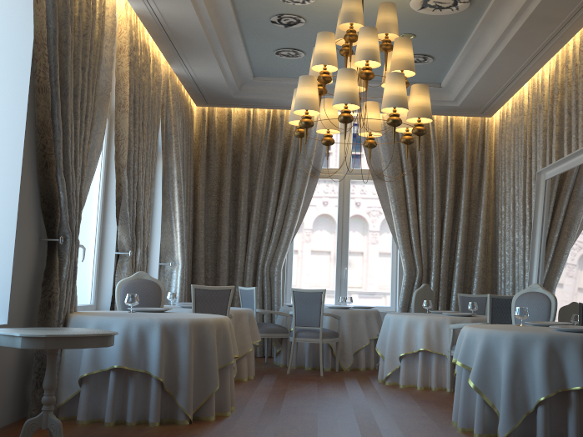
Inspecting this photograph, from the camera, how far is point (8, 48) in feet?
19.6

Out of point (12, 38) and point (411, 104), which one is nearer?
point (12, 38)

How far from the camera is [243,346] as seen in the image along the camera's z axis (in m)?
8.92

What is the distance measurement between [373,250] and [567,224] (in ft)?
36.6

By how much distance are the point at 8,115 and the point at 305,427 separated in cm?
341

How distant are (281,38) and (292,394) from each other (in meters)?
4.52

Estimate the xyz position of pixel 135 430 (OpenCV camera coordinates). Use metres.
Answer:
(-1.17, 1.60, 5.73)

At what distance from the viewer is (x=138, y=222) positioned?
8.77 metres

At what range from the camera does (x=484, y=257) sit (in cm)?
1192

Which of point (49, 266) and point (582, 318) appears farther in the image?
point (582, 318)

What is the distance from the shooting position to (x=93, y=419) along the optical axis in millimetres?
6047

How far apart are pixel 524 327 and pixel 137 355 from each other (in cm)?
320

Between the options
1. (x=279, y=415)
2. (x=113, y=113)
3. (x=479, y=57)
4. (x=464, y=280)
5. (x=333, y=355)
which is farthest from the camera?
(x=464, y=280)

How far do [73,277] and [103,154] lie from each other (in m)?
2.52

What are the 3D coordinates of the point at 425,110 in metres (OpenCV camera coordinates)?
(1.30, -1.05, 7.07)

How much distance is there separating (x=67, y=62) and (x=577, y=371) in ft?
15.5

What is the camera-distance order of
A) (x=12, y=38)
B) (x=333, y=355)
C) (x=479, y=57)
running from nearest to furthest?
(x=12, y=38) → (x=479, y=57) → (x=333, y=355)

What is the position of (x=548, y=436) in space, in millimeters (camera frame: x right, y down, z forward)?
(1887, 1602, 5401)

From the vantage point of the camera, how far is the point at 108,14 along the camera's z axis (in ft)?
25.3

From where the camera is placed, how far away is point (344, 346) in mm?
10300

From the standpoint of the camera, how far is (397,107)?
694 cm

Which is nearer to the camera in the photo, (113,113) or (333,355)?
(113,113)

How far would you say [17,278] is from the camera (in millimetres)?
5894
